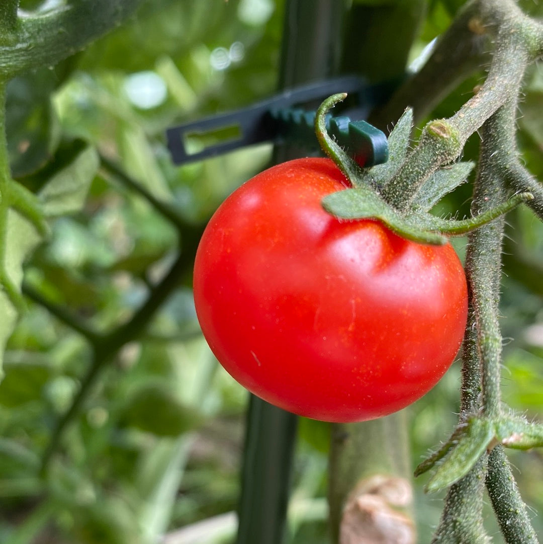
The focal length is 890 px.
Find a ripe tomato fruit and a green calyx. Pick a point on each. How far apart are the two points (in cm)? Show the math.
Ripe tomato fruit: at (324, 300), depth ≈ 8.8 cm
Green calyx: at (384, 176), depth ≈ 9.5 cm
Offset in the image plane ≈ 1.5 cm
Depth offset = 9.5 - 8.8 = 0.7 cm
Total distance = √(offset in the image plane² + depth offset²) = √(1.5² + 0.7²) = 1.7 cm
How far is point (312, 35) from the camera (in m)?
0.139
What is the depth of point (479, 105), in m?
0.091
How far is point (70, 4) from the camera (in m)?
0.111
